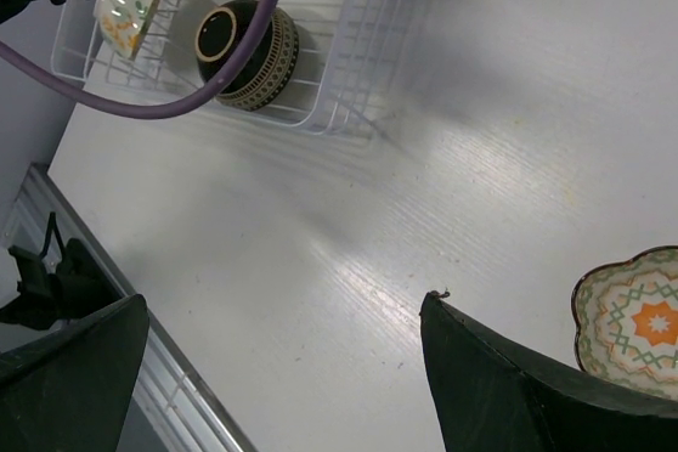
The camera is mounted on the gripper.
When the rack at (360, 52) and the small scalloped patterned bowl at (625, 301) are compared by distance to the fingertips, the closer is the small scalloped patterned bowl.
The sideways correction needed to align the end effector with the dark brown bowl at (269, 68) is 1.0 inches to the left.
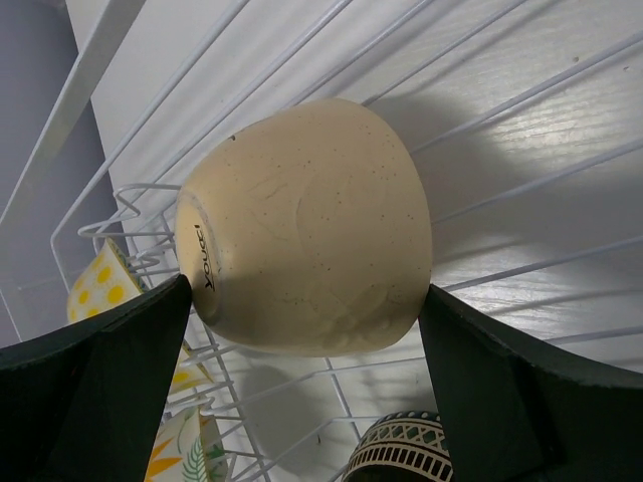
When the small scalloped patterned bowl at (105, 285) and the round tan bowl at (304, 225) are compared by distance to the fingertips, the closer is the round tan bowl.
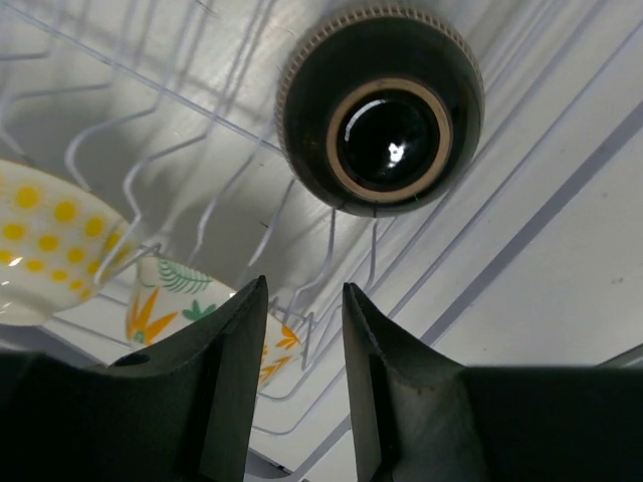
When the yellow-dotted bowl at (58, 231) and the small patterned bowl at (173, 295) are compared by distance to the fingertips, the closer is the small patterned bowl.
